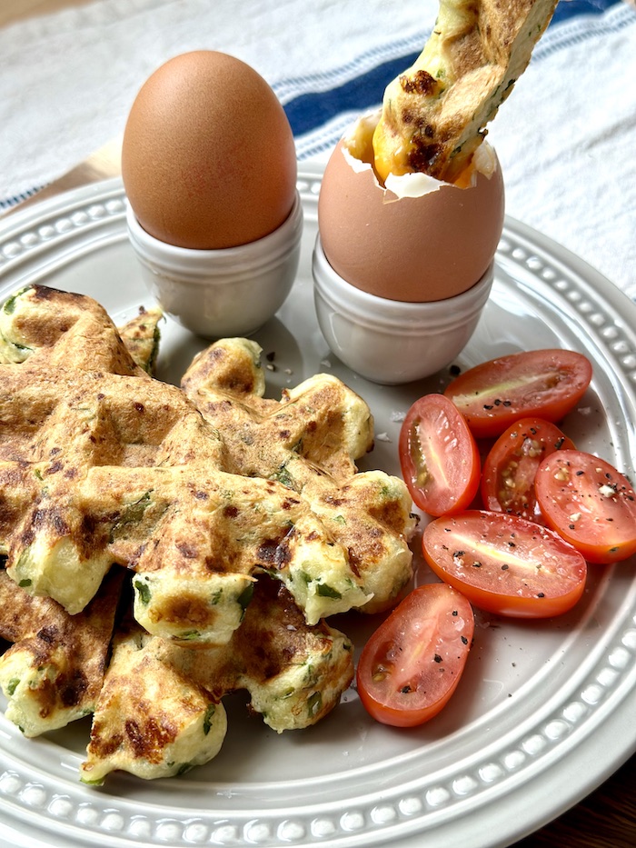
Operator: What's the straight distance from the savory waffle seen at (x=310, y=473) over to the white egg cup seen at (x=392, y=326) (m)? Format: JSON
Robot: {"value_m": 0.049}
Operator: Say the depth of the cracked eggshell. Report lengths in m. Format: JSON
Robot: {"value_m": 0.321}
Operator: What's the distance to the brown egg seen at (x=209, y=154) from the camera position (m)? Format: JSON
Robot: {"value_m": 0.333}
Operator: From this vantage point, how far off is the spot at (x=104, y=503) (m)? Format: JSON
Robot: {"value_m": 0.290}
Operator: What's the z-distance of the white egg cup seen at (x=392, y=326) from the camera (m)? Format: JSON
Robot: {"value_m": 0.340}
